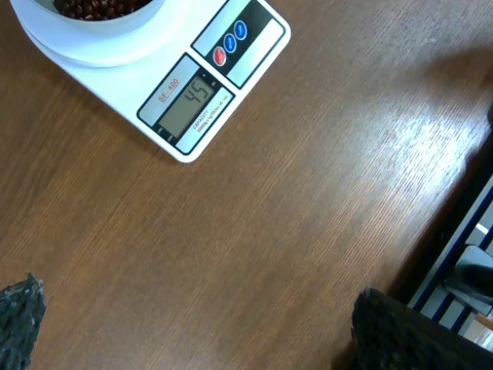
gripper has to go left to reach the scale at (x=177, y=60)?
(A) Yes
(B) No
(A) Yes
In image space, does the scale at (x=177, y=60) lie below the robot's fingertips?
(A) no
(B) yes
(A) no
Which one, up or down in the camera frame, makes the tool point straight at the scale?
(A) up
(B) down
(A) up
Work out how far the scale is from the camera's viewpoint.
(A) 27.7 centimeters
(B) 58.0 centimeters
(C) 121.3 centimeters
(A) 27.7 centimeters
